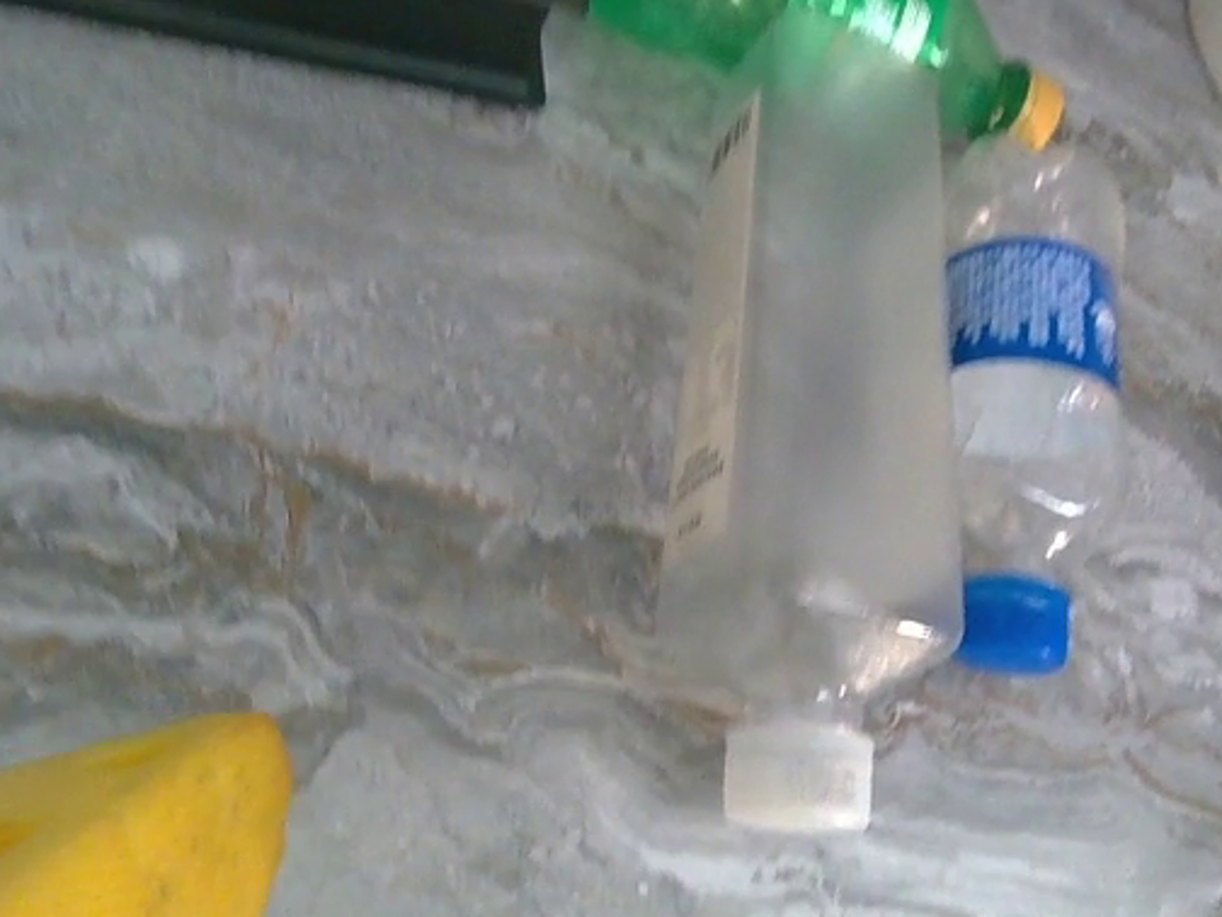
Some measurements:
* **object length the white cap:** 1.1 inches
* **the blue label z-depth:** 10.1 inches
* **the white cap distance from viewpoint:** 7.2 inches
* **range to the blue-capped bottle:** 10.7 inches
* **the white cap real width:** 0.8 inches
